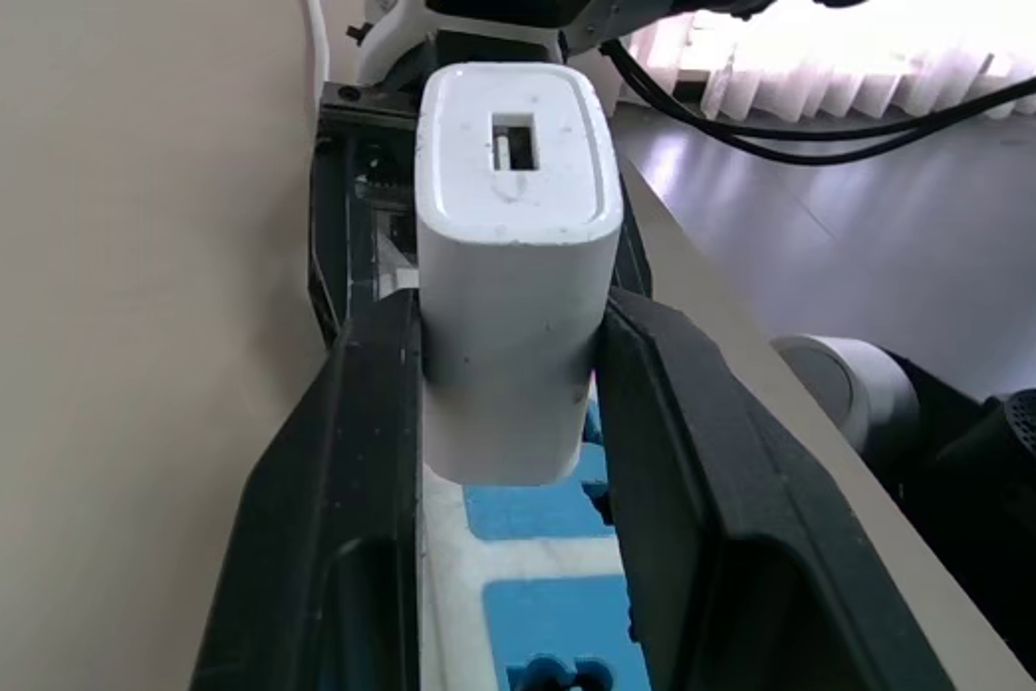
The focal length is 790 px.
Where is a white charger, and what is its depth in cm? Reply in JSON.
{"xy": [513, 275], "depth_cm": 8.6}
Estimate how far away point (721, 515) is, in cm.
6.2
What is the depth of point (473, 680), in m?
0.115
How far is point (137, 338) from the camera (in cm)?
19.1
